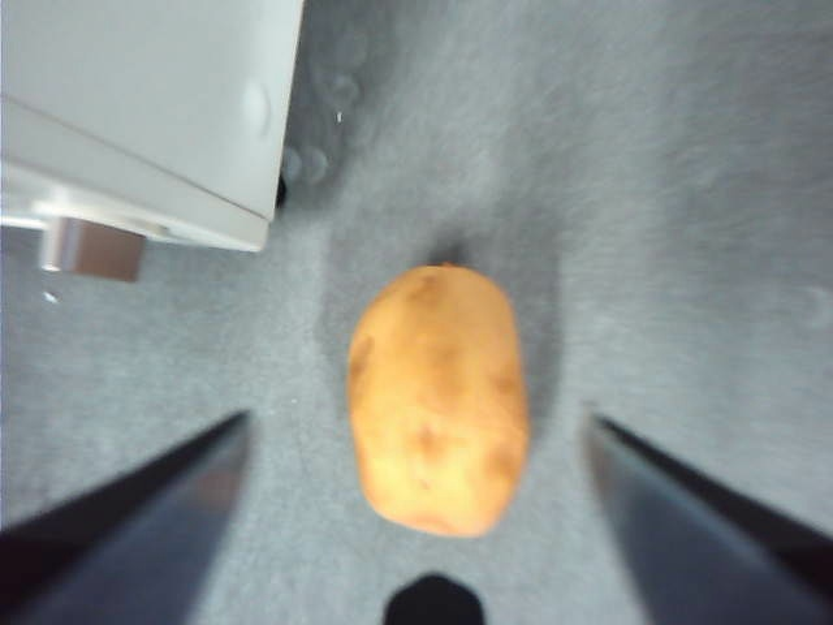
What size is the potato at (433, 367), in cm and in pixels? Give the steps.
Real size ≈ 8.9 cm
Edges: (423, 267), (451, 536)
Apparent size = sqrt((451 - 423)^2 + (536 - 267)^2) = 270 px
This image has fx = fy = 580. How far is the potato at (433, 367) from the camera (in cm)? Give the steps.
Distance from the camera = focal length * real size / apparent size = 580 * 8.9 / 270 = 19.1 cm
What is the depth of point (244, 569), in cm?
24.9
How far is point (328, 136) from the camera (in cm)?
25.6
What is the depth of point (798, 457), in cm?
21.4
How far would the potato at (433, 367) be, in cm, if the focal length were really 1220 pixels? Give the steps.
Distance from the camera = focal length * real size / apparent size = 1220 * 8.9 / 270 = 40.2 cm
